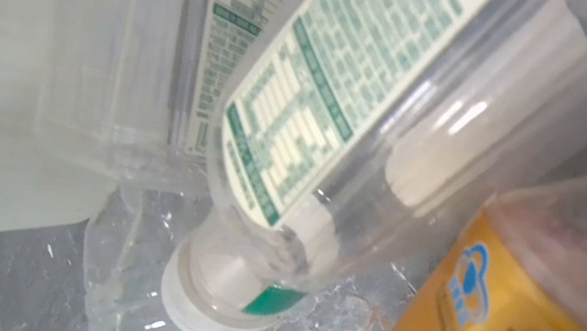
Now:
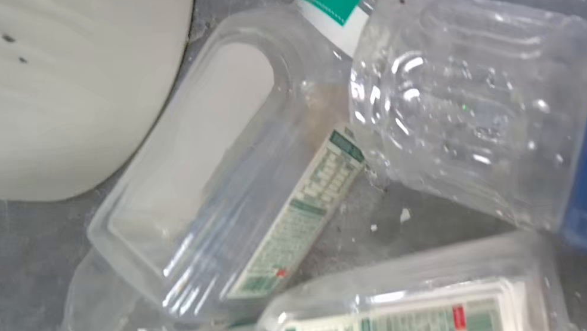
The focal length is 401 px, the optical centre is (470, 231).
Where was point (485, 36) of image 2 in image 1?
out of view
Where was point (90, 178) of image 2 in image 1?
hidden
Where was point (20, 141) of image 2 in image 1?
[5, 128]
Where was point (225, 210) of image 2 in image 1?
[144, 38]
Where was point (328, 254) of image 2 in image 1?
hidden
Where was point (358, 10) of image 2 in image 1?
out of view
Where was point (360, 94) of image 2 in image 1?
out of view
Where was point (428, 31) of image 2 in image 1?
out of view
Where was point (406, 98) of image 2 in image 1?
out of view
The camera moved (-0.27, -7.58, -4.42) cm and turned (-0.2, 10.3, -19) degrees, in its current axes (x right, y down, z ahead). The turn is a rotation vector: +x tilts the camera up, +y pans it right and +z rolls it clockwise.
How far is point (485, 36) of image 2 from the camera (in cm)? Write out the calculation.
Match in image 1: out of view, so can't triangulate
Depth by eye ≈ 11.3 cm
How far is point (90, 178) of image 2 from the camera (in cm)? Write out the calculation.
Match in image 1: hidden, so can't triangulate
Depth by eye ≈ 23.1 cm
